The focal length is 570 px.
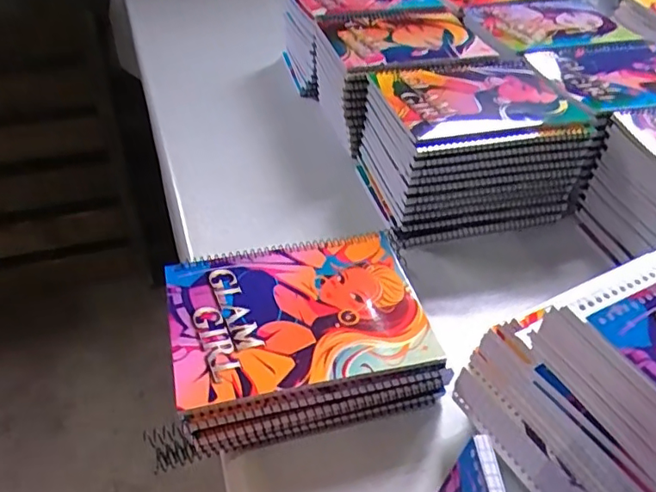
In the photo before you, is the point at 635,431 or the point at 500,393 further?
the point at 500,393

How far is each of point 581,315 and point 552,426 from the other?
0.311 ft

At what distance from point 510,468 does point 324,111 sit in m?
0.60

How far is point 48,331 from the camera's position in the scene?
1474 mm

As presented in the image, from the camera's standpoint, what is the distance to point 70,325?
58.37 inches

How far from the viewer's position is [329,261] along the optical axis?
491mm

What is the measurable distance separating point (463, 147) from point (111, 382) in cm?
111.0

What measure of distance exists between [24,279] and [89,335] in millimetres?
224

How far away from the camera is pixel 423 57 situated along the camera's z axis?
669 millimetres

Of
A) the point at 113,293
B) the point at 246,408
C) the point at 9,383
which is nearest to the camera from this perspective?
the point at 246,408

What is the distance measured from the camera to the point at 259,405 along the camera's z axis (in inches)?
15.44

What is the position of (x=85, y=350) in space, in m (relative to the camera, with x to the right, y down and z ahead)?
(-0.608, 0.262, 1.420)

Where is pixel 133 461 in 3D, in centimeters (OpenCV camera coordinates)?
(-41.3, 45.9, 120.5)

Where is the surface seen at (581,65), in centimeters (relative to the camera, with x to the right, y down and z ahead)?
(29.5, -21.0, 65.8)

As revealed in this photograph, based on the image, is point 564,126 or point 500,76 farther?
point 500,76

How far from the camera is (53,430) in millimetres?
1272

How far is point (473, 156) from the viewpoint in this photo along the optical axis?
550mm

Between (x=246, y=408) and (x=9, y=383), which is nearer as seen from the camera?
(x=246, y=408)

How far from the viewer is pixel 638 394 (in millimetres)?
279

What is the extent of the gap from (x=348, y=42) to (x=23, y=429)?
112.9cm

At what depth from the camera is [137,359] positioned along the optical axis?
137.1 cm

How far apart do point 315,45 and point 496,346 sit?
0.48 m

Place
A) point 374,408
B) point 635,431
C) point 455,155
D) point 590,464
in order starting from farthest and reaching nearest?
1. point 455,155
2. point 374,408
3. point 590,464
4. point 635,431
